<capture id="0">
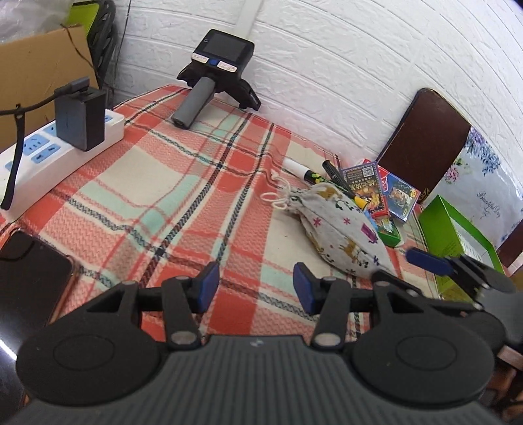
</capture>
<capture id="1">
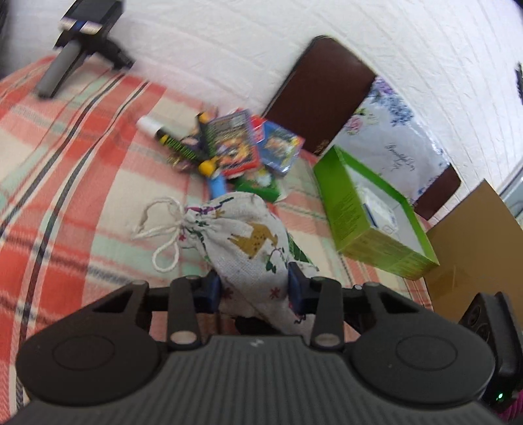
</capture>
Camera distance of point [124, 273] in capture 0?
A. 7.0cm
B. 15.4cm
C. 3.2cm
B
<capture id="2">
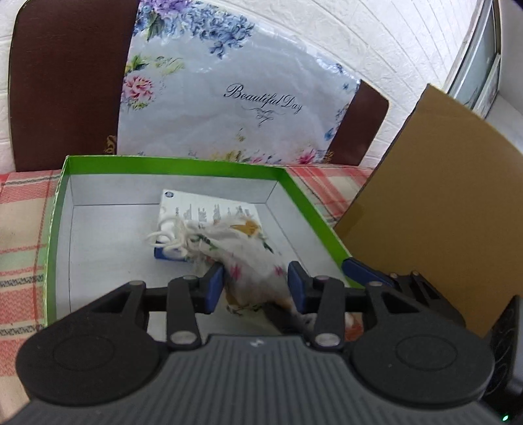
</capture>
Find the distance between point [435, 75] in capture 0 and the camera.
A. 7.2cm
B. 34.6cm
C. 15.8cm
B
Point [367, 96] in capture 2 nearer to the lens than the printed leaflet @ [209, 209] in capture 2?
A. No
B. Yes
A
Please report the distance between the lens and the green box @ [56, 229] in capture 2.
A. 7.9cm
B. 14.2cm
B
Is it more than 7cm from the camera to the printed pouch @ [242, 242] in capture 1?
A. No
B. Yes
B
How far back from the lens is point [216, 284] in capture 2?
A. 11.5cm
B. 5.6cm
A
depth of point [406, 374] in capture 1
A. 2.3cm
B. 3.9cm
B
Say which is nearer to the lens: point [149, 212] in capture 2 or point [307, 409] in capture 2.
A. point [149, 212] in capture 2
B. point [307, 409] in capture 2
B
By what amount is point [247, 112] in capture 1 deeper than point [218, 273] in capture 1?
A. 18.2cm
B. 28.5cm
A
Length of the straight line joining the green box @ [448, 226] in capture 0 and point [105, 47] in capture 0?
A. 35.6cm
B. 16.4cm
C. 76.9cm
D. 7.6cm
C
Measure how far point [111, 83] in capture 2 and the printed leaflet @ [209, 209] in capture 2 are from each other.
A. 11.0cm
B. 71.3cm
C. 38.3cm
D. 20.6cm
D
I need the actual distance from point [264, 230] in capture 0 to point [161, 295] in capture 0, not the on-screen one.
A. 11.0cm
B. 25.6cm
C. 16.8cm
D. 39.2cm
C
